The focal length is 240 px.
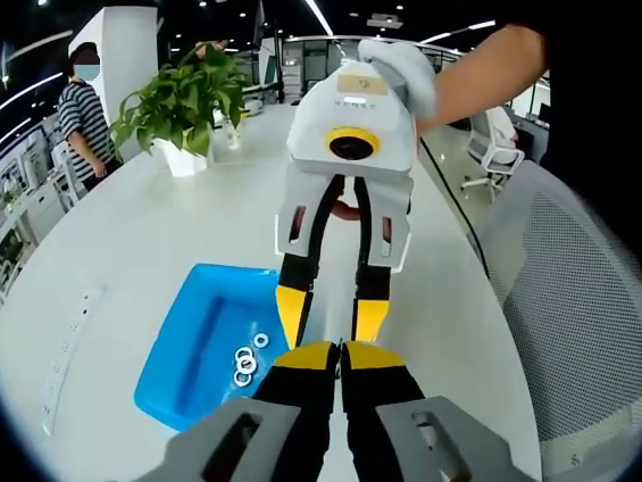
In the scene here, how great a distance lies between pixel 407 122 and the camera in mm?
101

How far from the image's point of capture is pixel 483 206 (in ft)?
5.801

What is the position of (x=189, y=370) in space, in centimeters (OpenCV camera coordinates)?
(-13.4, 12.9, 18.8)

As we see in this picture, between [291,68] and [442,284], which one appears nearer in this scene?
[442,284]

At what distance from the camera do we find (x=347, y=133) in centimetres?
10.4

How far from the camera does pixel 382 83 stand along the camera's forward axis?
98mm

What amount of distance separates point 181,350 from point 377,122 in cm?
25.0

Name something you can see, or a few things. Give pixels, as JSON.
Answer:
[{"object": "mesh chair", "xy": [582, 302]}]

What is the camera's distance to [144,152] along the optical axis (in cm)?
86.5

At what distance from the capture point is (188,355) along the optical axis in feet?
0.645

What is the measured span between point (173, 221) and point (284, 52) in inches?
233.57

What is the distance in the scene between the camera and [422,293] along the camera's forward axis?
260 mm

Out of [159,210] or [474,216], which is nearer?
[159,210]

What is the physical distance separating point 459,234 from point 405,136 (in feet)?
0.979

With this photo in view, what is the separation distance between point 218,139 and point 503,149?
1.954 m

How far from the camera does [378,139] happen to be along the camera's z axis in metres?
0.106

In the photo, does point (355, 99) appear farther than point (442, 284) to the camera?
No

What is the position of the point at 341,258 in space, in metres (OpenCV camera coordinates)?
(0.027, 0.023, 0.313)
